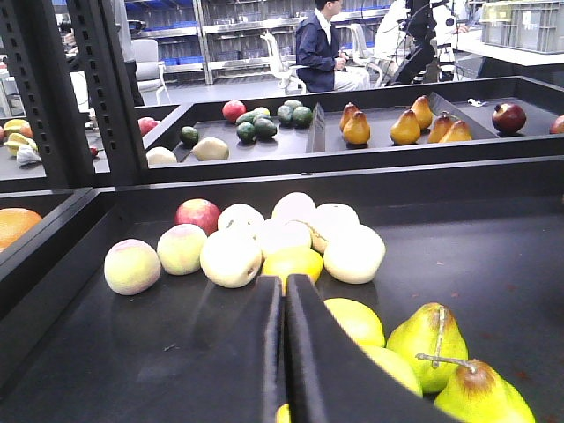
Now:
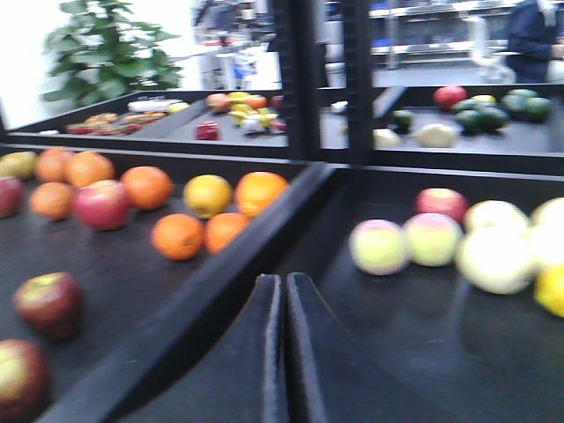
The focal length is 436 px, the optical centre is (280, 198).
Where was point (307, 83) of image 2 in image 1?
[60, 108]
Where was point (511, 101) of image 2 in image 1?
[283, 111]
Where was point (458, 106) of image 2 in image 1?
[240, 118]
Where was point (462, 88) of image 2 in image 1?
[241, 102]
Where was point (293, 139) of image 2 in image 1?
[51, 168]
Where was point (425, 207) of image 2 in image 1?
[181, 219]
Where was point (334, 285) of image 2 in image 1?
[83, 315]
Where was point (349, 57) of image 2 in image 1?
[91, 81]
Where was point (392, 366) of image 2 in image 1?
[123, 382]
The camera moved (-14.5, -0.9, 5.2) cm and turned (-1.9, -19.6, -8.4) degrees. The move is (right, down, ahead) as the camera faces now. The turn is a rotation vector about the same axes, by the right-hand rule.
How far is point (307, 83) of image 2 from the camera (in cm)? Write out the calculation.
In image 1: (60, 108)
Lens distortion: small
Corrected for the turn = (60, 108) rotated by (1.9, 19.6, 8.4) degrees = (238, 84)
Shift in x = 238 - 307 = -69 px
Pixels from centre = 238 - 280 = -42 px
Depth = (focal length * move right - pixels from centre * move ahead) / shift = (436 * (-14.5) - (-42) * 5.2) / (-69) = (-6322 - (-218.4)) / (-69) = -6103.6 / (-69) = 88.5 cm
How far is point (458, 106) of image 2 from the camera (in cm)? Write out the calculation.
In image 1: (240, 118)
Lens distortion: small
Corrected for the turn = (240, 118) rotated by (1.9, 19.6, 8.4) degrees = (405, 106)
Shift in x = 405 - 458 = -53 px
Pixels from centre = 405 - 280 = 125 px
Depth = (focal length * move right - pixels from centre * move ahead) / shift = (436 * (-14.5) - 125 * 5.2) / (-53) = (-6322 - 650) / (-53) = -6972 / (-53) = 131.5 cm
